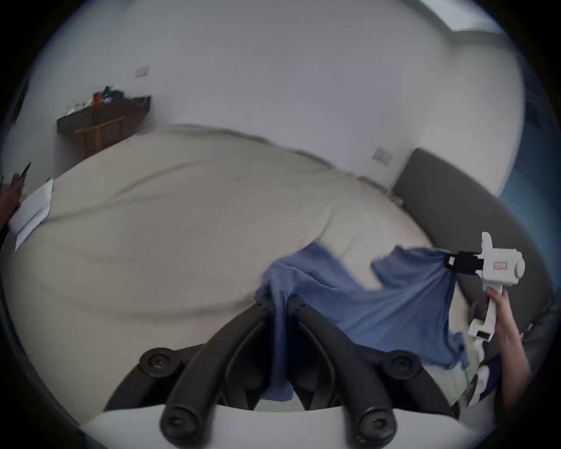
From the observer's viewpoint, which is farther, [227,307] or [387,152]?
[387,152]

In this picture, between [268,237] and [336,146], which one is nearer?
[268,237]

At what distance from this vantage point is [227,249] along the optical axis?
0.34 m

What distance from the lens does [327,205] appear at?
2.210 feet

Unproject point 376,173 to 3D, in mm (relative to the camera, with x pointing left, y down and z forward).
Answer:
(-827, -443, 1239)

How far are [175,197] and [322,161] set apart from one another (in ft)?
3.59

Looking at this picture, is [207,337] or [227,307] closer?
[207,337]

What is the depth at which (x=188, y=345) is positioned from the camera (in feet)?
0.58

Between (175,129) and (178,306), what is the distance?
1239 mm

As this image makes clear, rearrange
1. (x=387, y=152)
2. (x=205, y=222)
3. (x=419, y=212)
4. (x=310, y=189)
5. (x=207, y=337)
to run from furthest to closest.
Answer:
(x=387, y=152)
(x=419, y=212)
(x=310, y=189)
(x=205, y=222)
(x=207, y=337)

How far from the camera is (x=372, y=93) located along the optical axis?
83.3cm

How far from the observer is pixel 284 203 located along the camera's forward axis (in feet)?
1.84

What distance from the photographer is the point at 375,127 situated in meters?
1.00

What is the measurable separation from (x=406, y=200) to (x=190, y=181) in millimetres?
1351

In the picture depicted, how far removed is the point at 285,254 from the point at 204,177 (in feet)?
1.30

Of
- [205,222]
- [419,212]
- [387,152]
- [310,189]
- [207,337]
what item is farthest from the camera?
[387,152]

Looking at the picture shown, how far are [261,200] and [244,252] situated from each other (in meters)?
0.23

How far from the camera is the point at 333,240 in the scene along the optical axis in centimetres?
48.7

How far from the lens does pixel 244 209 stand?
0.47 m

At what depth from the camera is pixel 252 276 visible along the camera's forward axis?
31.3 centimetres

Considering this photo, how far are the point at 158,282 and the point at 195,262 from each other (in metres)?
0.08

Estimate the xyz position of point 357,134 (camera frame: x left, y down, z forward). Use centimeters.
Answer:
(-58.2, -68.3, 105.3)

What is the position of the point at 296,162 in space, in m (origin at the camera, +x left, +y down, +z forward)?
(-0.103, -0.407, 1.025)
